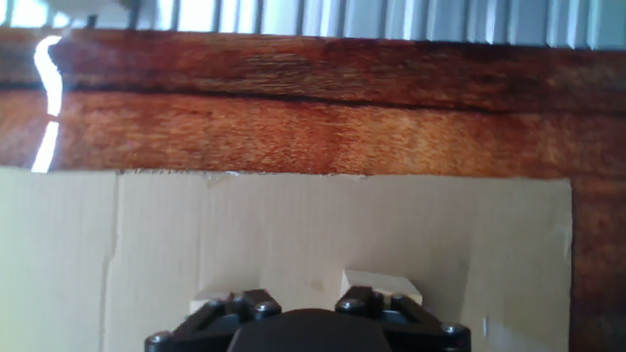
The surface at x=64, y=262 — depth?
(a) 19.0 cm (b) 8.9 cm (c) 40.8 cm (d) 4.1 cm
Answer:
(c) 40.8 cm
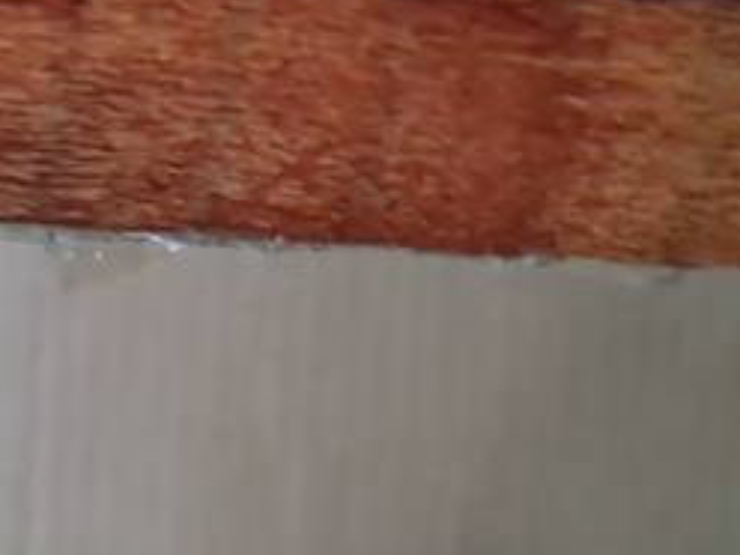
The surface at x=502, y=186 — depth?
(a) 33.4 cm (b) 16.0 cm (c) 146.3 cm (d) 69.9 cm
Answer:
(a) 33.4 cm
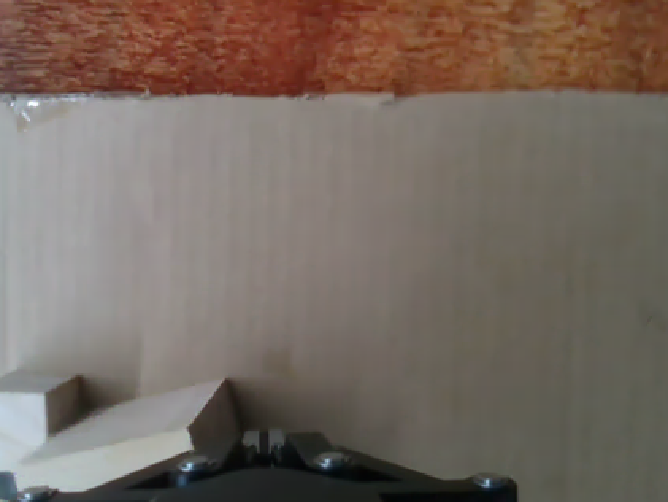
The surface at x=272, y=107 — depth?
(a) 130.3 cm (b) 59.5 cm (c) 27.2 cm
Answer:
(c) 27.2 cm
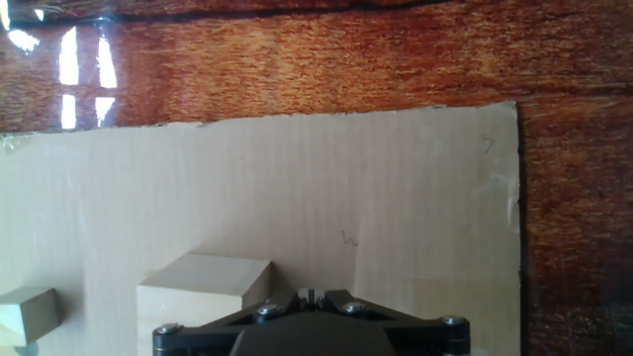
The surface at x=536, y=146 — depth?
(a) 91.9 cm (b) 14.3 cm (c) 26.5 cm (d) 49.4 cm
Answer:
(c) 26.5 cm
